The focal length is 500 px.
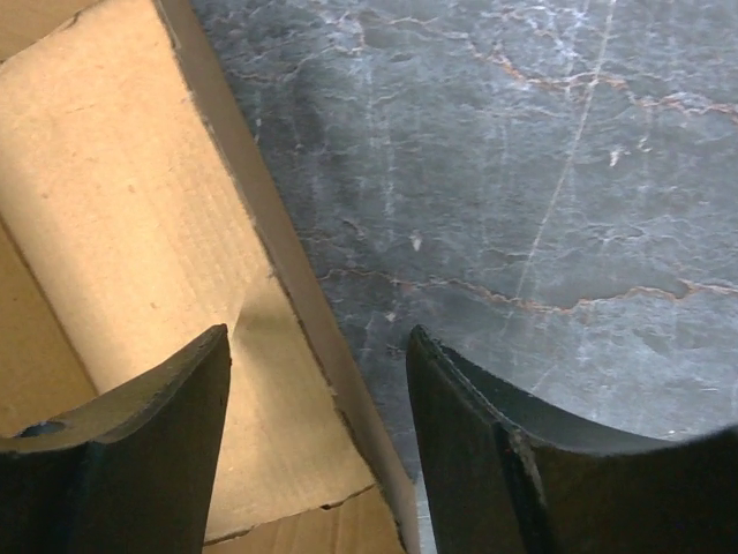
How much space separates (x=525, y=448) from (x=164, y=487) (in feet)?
0.196

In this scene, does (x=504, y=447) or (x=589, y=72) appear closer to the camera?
(x=504, y=447)

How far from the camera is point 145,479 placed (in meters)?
0.075

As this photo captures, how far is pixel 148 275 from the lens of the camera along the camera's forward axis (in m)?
0.152

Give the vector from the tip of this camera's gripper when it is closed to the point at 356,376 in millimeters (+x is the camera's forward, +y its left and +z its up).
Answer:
(8, -12, -14)

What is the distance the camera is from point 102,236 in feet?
0.491

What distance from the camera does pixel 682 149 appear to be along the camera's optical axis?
0.460ft

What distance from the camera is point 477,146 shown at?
0.142 m

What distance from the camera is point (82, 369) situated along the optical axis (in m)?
0.159

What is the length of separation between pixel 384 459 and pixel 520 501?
0.092 metres

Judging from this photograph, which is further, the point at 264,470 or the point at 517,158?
the point at 264,470

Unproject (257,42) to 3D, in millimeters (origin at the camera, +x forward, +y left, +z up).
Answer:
(137, 31, 66)

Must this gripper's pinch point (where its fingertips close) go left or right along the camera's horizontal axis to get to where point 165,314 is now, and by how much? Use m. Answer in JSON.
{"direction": "left", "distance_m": 0.050}

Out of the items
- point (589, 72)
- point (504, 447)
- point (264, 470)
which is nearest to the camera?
point (504, 447)

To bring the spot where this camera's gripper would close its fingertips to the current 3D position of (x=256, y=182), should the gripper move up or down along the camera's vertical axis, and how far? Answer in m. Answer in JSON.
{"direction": "up", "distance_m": 0.045}

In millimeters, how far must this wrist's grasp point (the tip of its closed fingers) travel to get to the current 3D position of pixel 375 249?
31

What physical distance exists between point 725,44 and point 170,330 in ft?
0.568

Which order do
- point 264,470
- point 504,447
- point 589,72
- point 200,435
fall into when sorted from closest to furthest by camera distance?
point 504,447 → point 200,435 → point 589,72 → point 264,470

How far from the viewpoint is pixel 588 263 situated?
14.8 centimetres

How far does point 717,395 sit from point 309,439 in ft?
0.405

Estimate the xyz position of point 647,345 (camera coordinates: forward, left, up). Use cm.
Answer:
(15.3, -8.1, -2.0)

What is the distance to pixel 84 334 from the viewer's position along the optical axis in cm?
15.7

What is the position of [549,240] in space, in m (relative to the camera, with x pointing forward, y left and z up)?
(0.147, -0.051, 0.010)

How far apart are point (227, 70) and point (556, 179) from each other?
3.84 inches

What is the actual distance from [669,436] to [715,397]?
17 millimetres

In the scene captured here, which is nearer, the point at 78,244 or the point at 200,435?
the point at 200,435

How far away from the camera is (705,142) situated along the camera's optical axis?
0.140 metres
